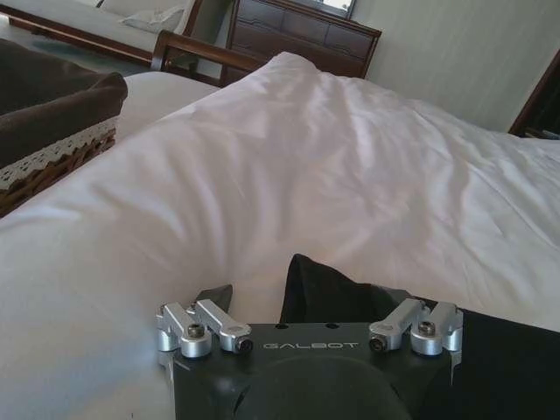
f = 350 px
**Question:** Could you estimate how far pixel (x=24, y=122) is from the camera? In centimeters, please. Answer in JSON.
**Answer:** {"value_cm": 22.9}

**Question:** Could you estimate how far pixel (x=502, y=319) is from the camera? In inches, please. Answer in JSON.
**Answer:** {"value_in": 10.3}

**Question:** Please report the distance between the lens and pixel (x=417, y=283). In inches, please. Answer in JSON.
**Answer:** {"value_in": 10.6}

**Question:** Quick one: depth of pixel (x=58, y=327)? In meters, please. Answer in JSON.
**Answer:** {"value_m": 0.128}

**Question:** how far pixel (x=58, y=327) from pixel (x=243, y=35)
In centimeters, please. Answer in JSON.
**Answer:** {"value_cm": 298.2}

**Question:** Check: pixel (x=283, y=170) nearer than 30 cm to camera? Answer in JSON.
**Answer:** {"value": false}

